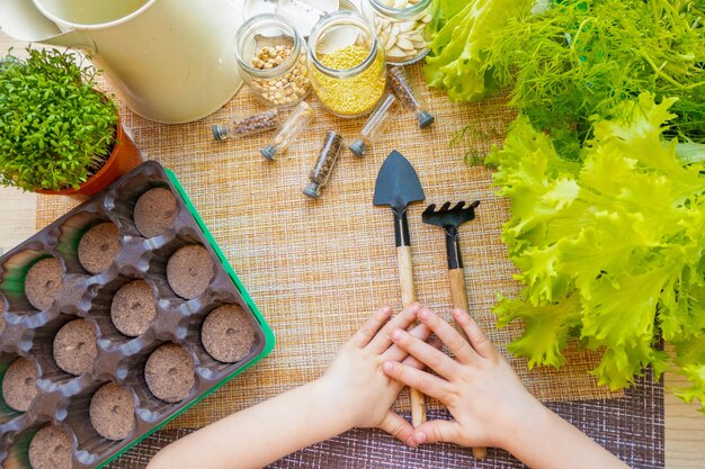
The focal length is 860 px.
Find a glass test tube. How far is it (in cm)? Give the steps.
Location: (247, 125)
Opposite edges: (213, 134), (278, 117)
Size in pixels = √((278 - 213)² + (134 - 117)²) = 67 px
Real size ≈ 5.4 cm
Distance = focal length · real size / size in pixels = 860 · 5.4 / 67 = 69.3 cm
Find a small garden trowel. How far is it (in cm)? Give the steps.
Location: (400, 197)
Opposite edges: (393, 150), (420, 424)
Size in pixels = √((420 - 393)² + (424 - 150)²) = 275 px
Real size ≈ 21.4 cm
Distance = focal length · real size / size in pixels = 860 · 21.4 / 275 = 66.9 cm
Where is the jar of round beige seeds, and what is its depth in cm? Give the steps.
Location: (273, 60)
Opposite edges: (253, 16), (292, 105)
Size in pixels = √((292 - 253)² + (105 - 16)²) = 97 px
Real size ≈ 7.6 cm
Distance = focal length · real size / size in pixels = 860 · 7.6 / 97 = 67.4 cm
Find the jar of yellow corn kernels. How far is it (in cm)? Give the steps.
Location: (346, 64)
Opposite edges: (336, 12), (356, 116)
Size in pixels = √((356 - 336)² + (116 - 12)²) = 106 px
Real size ≈ 8.2 cm
Distance = focal length · real size / size in pixels = 860 · 8.2 / 106 = 66.5 cm
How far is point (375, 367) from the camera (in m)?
0.65
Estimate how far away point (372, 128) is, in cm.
68.2
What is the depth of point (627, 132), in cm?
55.1
